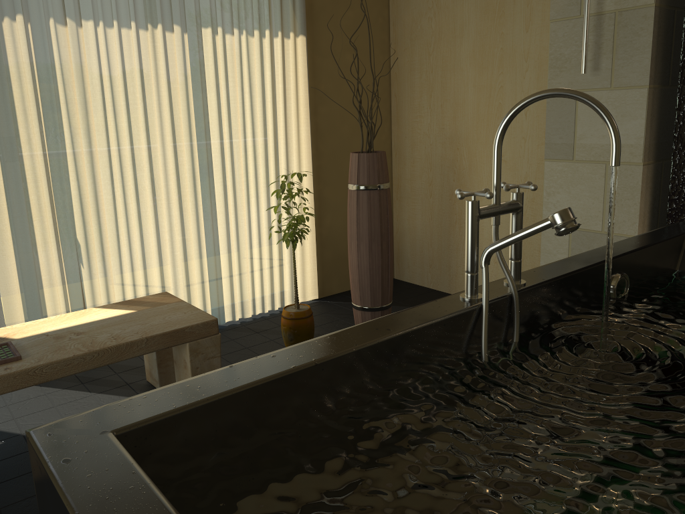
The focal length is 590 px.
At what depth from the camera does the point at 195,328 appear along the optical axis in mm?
2293

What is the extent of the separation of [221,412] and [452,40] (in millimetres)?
3091

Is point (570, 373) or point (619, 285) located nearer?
point (570, 373)

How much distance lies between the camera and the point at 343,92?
147 inches

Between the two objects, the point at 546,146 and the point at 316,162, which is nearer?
the point at 546,146

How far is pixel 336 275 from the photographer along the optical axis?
3934 millimetres

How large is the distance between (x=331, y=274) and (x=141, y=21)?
1.87 m

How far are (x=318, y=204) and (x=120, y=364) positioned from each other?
151 centimetres

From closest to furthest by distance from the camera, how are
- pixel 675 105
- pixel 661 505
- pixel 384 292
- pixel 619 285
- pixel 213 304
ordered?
pixel 661 505 < pixel 619 285 < pixel 675 105 < pixel 384 292 < pixel 213 304

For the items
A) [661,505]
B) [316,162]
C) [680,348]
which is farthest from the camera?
[316,162]

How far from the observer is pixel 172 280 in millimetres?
3184

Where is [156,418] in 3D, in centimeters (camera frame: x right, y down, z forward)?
(-27, 25, 87)

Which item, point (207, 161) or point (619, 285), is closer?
point (619, 285)

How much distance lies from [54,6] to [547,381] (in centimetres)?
259

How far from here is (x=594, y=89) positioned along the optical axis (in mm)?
2557

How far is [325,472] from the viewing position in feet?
2.99

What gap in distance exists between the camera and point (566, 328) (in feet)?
4.75

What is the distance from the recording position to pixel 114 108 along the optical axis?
9.37 ft

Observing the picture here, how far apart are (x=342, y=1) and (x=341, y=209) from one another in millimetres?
1287

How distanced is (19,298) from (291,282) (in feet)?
4.93

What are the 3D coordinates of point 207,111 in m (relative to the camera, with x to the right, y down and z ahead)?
(-0.71, -0.72, 3.14)

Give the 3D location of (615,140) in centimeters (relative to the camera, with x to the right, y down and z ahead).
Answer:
(56, -22, 122)

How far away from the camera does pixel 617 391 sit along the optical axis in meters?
1.14
